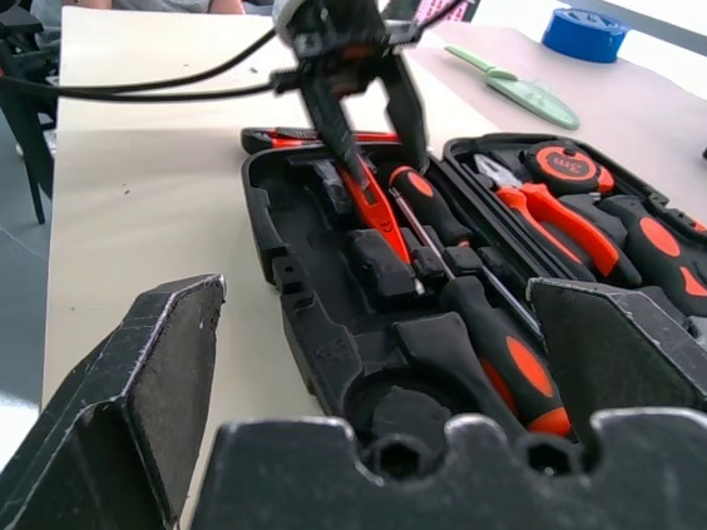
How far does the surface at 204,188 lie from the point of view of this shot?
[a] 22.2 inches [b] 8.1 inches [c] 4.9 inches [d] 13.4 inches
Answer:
d
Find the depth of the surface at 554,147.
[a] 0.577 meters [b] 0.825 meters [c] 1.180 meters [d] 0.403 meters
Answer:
d
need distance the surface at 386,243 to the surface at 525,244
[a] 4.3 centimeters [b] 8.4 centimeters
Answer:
b
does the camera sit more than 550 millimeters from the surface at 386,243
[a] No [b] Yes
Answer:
a
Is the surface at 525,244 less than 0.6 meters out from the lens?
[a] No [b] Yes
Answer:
b
